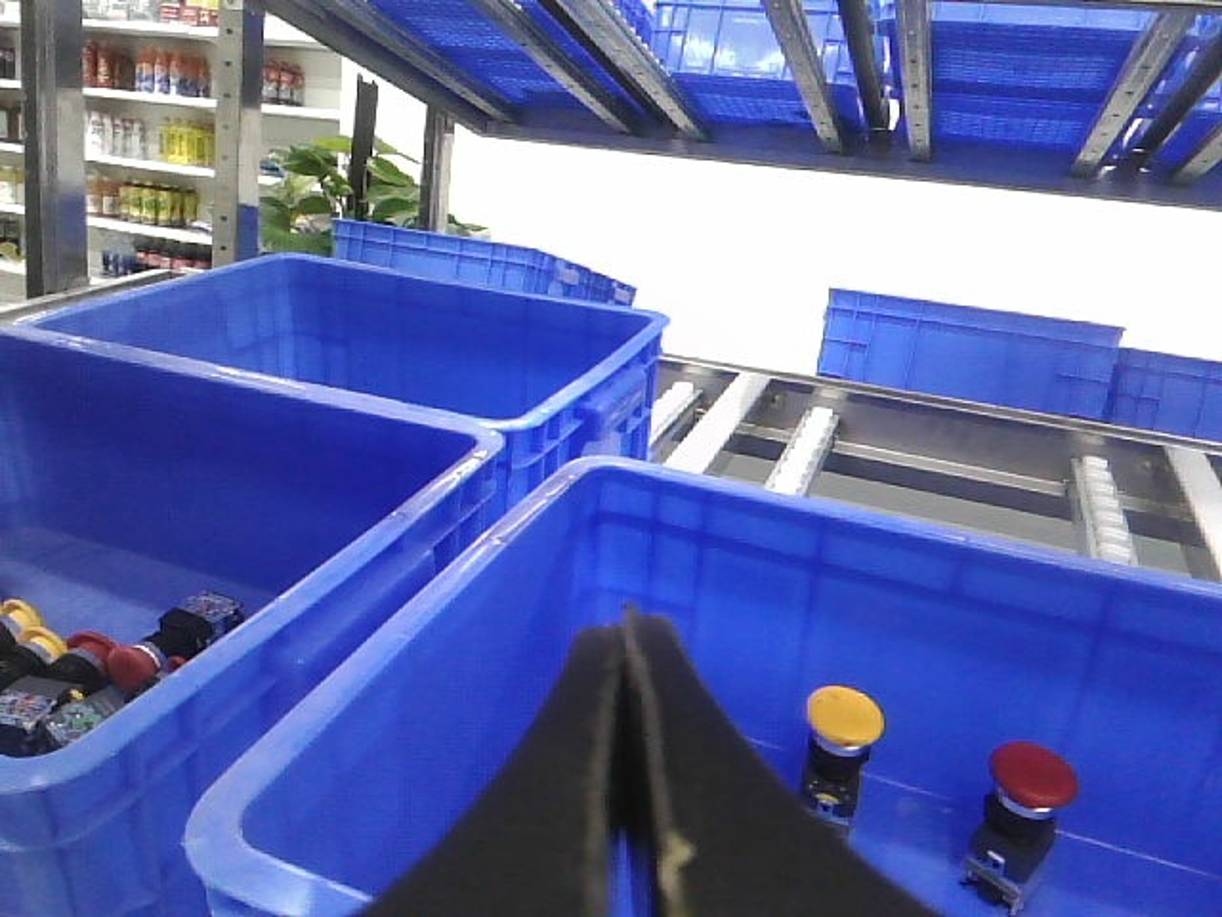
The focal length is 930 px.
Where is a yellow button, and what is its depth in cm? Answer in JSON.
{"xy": [842, 715], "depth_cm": 44.7}
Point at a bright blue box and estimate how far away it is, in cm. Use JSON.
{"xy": [392, 325], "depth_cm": 84.5}
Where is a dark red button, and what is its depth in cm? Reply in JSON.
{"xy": [1033, 774], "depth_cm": 41.9}
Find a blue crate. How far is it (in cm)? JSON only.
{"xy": [961, 352], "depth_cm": 105.8}
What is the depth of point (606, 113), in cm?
115.1
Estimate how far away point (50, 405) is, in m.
0.642
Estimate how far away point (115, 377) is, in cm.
60.2
